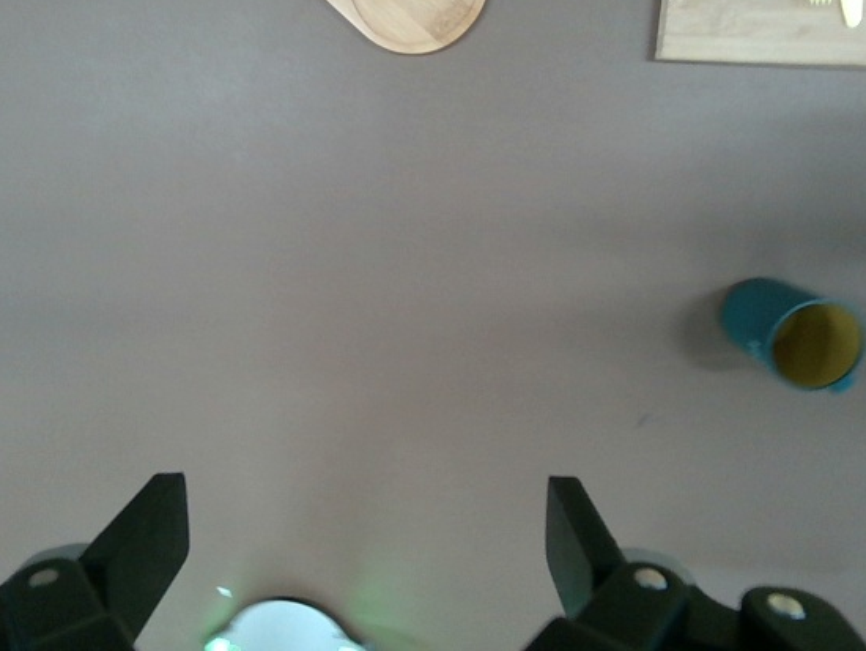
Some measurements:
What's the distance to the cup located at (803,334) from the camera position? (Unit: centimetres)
58.0
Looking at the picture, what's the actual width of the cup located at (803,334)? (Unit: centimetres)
8.4
